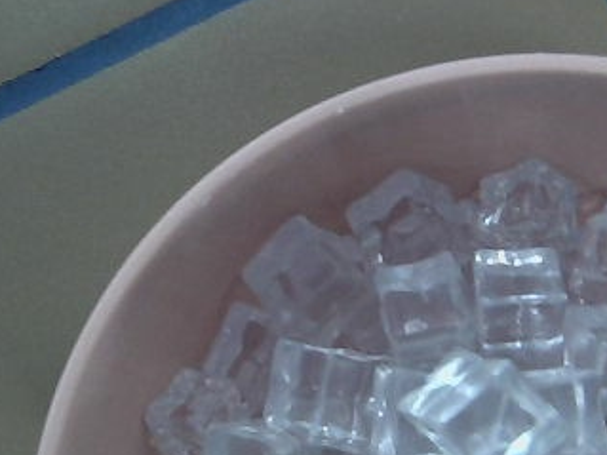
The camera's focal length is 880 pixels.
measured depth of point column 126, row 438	205 mm
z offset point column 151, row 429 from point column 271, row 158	38 mm
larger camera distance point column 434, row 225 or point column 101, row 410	Point column 434, row 225
